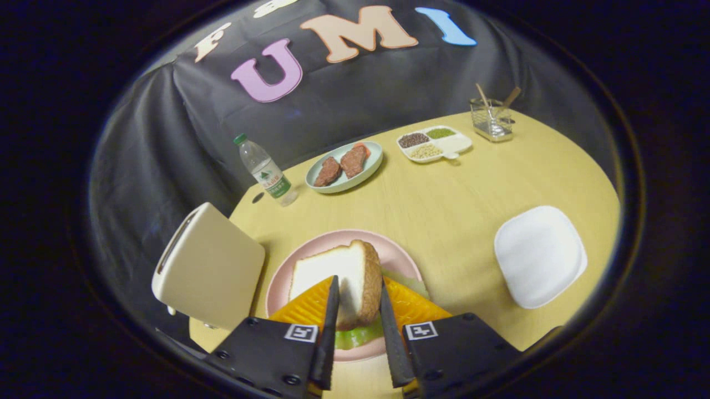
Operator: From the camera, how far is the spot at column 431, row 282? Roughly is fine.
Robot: 7 in.
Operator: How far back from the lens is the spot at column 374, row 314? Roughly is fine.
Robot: 4 in.
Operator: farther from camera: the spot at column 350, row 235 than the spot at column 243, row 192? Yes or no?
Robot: No.
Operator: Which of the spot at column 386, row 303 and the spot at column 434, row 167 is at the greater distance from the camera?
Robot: The spot at column 434, row 167.
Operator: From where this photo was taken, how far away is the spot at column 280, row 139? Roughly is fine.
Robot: 27 in.
